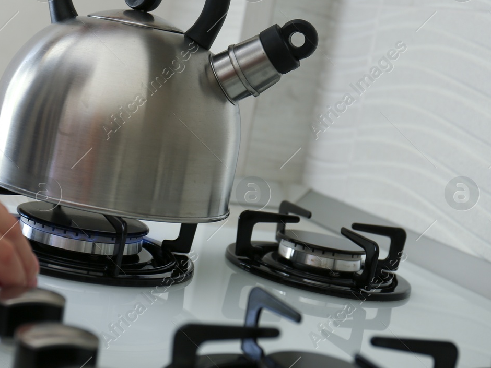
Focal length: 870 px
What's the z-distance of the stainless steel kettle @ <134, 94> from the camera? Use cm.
64.8 cm
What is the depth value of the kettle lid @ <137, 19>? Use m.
0.711 m
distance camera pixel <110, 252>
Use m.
0.665 m
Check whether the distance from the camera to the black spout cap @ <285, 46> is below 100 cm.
yes
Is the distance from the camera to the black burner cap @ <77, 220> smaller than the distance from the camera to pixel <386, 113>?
yes
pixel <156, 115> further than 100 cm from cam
no
